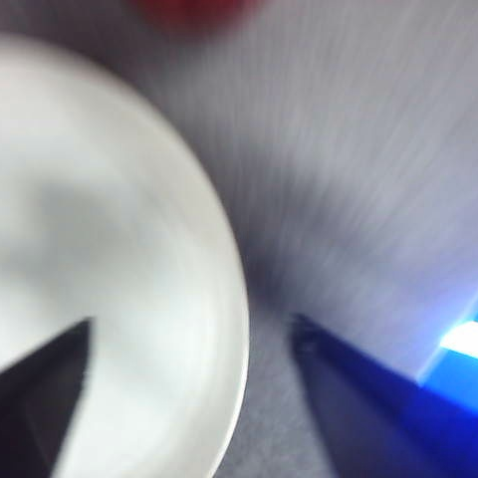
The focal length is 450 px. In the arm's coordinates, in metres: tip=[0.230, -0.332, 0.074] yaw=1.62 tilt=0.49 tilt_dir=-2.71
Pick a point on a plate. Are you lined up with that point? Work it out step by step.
Plate: at (38, 201)
Spot straight below the gripper: (217, 318)
Offset right in the image ≈ -0.077 m
Offset up in the image ≈ 0.050 m
Image right, in the arm's axes = (cos(yaw), sin(yaw)) = (cos(1.62), sin(1.62)) = (-0.049, 0.999)
Image up, in the arm's axes = (-sin(yaw), cos(yaw)) = (-0.999, -0.049)
Move = offset right * image right + offset up * image up = -0.077 * (-0.049, 0.999) + 0.050 * (-0.999, -0.049) = (-0.046, -0.079) m
Target = tip + move = (0.230, -0.332) + (-0.046, -0.079) = (0.184, -0.411) m
Distance to move = sqrt((-0.046)^2 + (-0.079)^2) = 0.091 m
Lined up (within 0.02 m)? 0.091 >= 0.02, so no
